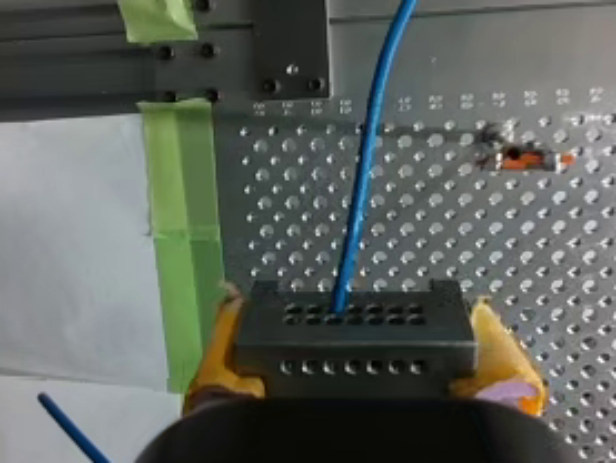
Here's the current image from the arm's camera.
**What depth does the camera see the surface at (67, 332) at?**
I'd estimate 52.6 cm.

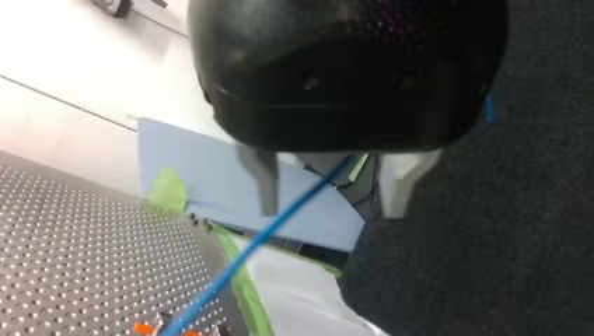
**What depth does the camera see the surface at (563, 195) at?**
I'd estimate 71.1 cm.

